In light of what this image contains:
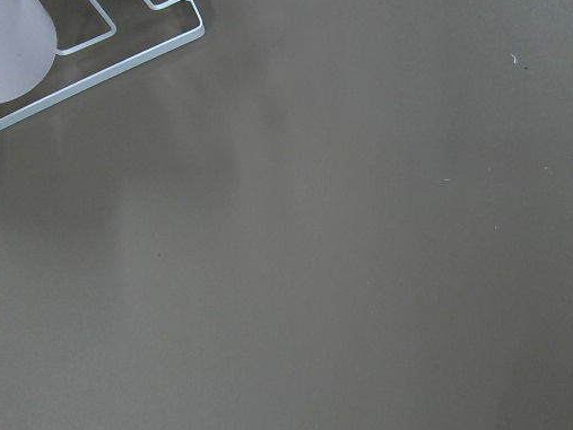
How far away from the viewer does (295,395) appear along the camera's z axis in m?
0.371

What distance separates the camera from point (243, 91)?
38.1 cm

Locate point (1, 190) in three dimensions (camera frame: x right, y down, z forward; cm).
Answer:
(-20.1, -1.8, 37.4)

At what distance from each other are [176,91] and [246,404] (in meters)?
0.228

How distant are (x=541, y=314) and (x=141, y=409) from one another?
29.1 cm

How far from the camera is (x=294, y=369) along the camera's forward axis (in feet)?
1.221

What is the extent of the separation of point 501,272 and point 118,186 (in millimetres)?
282

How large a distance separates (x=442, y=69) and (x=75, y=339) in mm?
327

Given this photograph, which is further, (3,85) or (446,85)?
(446,85)

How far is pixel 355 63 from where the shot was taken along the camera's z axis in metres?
0.383

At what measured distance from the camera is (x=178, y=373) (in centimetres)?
37.1

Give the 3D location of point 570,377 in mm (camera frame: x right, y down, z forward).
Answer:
(203, 117, 376)

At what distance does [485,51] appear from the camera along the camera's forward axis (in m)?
0.386

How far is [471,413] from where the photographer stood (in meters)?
0.373

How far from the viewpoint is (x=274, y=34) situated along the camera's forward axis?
383mm

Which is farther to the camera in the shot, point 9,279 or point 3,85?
point 9,279

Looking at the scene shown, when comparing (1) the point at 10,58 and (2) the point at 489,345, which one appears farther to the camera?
(2) the point at 489,345

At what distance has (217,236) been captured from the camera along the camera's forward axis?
0.376 meters

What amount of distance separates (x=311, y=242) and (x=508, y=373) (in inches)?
6.63

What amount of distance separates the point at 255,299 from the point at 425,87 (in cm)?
19.8

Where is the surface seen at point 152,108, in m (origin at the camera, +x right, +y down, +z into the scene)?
(-0.097, -0.077, 0.379)
